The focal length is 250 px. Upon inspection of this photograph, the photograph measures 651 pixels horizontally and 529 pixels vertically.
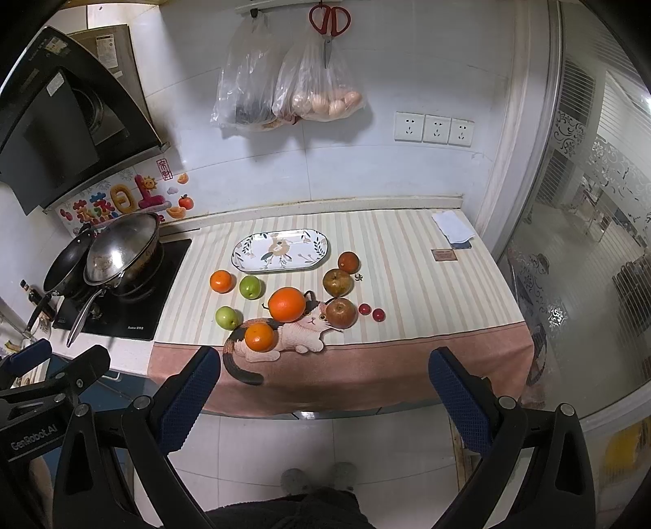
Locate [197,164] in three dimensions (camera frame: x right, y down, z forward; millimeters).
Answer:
(-393, -350, 663)

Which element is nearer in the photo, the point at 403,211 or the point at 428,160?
the point at 428,160

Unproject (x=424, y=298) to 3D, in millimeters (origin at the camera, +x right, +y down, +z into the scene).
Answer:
(248, 54, 578)

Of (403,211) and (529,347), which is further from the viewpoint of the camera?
(403,211)

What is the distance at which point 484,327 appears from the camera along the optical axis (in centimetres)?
50.5

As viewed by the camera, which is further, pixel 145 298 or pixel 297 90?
pixel 145 298

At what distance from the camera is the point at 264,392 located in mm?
488

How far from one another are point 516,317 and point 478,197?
46.4cm

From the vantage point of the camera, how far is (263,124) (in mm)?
552

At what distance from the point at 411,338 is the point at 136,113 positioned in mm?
865

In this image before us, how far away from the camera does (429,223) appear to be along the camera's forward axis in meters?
0.761

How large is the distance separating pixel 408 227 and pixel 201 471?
1.454m

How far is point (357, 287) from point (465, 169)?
565 mm

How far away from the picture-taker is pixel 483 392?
0.239ft

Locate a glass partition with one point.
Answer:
[589,243]

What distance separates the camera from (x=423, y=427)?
0.988 meters

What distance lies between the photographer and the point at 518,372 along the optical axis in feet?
1.649

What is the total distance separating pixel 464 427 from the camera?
0.071 metres

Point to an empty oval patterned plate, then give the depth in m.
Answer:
(281, 250), 0.711 m
